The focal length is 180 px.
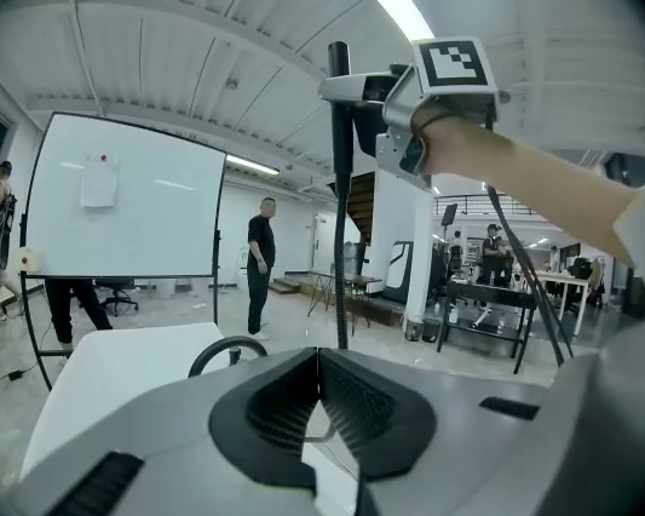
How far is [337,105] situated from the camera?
8.37 inches

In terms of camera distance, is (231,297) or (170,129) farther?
(231,297)

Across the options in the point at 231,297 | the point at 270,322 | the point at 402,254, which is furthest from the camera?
the point at 231,297

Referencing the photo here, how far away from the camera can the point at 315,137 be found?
2.75m

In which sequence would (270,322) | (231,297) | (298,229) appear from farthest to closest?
(298,229) > (231,297) > (270,322)

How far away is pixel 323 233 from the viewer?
5.33m

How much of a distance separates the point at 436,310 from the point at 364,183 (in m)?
2.95

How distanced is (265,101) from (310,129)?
2.736 ft

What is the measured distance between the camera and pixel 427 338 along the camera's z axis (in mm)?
2260

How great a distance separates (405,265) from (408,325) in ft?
3.54

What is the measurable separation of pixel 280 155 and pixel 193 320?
3175 millimetres

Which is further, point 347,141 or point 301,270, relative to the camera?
point 301,270

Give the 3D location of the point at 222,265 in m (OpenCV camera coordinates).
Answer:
(-2.433, 0.194, 4.088)

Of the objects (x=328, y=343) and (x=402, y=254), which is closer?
(x=328, y=343)

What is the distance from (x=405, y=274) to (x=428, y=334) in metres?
1.10

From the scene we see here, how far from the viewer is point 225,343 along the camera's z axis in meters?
0.35

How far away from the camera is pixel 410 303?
99.31 inches

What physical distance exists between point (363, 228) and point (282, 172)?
2589 mm

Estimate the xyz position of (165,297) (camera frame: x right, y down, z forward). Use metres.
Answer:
(-3.004, 0.764, 2.798)

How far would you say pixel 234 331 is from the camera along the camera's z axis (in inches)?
84.70

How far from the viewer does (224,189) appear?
12.848 ft

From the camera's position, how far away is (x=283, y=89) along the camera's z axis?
170.7 centimetres

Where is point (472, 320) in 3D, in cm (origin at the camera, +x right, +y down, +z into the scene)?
(198.2, 82.0, 198.1)
